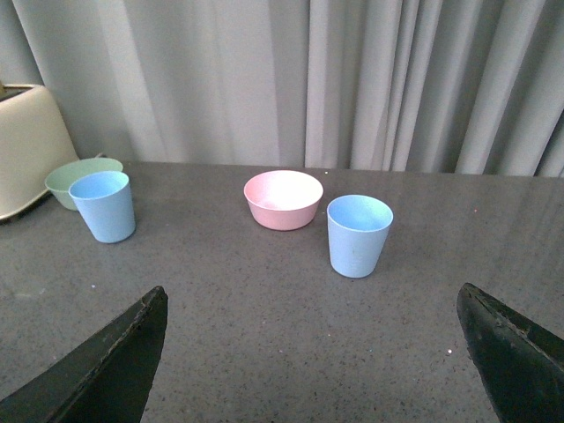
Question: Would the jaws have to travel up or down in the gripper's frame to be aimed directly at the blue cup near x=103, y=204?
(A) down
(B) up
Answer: A

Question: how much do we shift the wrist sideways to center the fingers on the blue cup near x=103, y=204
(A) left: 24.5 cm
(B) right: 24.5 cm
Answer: A

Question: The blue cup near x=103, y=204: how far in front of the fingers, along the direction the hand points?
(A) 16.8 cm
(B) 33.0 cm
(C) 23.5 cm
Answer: B

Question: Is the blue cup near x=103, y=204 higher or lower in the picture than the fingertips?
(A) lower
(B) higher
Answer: B

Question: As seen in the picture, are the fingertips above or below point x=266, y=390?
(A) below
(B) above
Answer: B

